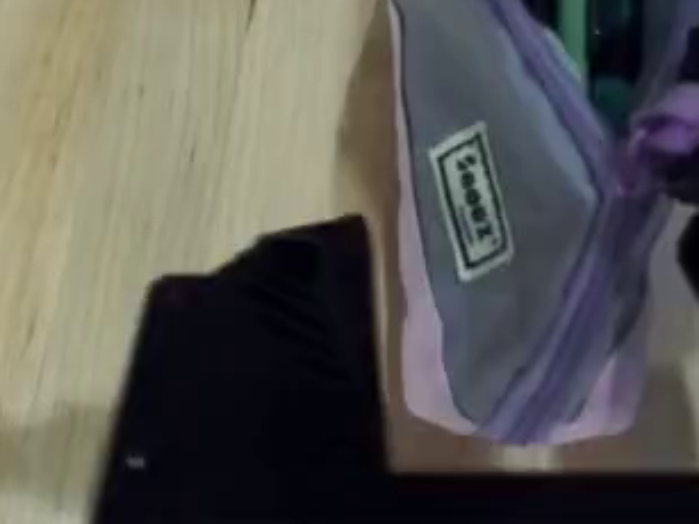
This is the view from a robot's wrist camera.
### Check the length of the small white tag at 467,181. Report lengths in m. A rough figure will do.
0.04

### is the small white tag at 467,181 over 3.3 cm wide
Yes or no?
No.

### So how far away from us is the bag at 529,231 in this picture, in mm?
214

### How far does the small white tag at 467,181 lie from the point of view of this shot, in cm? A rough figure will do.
21

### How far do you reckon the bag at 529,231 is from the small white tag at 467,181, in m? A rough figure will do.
0.02

